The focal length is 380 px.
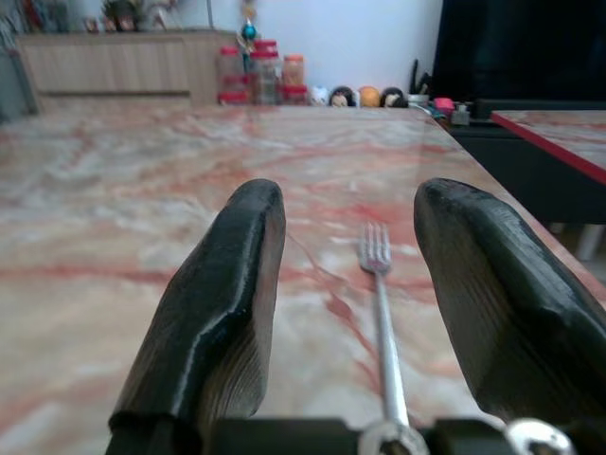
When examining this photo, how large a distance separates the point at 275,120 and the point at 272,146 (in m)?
0.26

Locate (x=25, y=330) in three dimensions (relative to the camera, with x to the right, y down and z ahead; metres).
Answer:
(-0.166, 0.064, 0.226)

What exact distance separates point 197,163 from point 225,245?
0.51 metres

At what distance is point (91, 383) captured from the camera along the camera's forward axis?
0.19 metres

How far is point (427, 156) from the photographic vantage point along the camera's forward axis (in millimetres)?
584

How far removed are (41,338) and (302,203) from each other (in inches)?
10.49

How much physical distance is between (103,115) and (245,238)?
108.8 cm

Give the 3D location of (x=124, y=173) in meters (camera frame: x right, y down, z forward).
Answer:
(-0.242, -0.066, 0.515)

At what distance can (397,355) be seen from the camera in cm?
20.6

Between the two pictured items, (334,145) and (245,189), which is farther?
(334,145)

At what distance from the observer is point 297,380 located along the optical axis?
190mm

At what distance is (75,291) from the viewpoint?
0.27 m

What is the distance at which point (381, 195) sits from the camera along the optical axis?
43.9 cm

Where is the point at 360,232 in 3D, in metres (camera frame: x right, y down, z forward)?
(0.052, 0.009, 0.348)

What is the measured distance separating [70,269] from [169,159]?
1.021 ft

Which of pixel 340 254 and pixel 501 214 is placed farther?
pixel 340 254

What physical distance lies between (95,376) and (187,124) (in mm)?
732

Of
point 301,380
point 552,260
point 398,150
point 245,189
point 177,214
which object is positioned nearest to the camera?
point 552,260

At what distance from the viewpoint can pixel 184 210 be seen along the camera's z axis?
1.313ft

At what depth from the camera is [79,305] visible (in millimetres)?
248

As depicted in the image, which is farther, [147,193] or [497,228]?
[147,193]

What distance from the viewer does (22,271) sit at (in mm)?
289

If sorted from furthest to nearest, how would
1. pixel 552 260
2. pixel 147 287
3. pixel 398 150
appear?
pixel 398 150
pixel 147 287
pixel 552 260
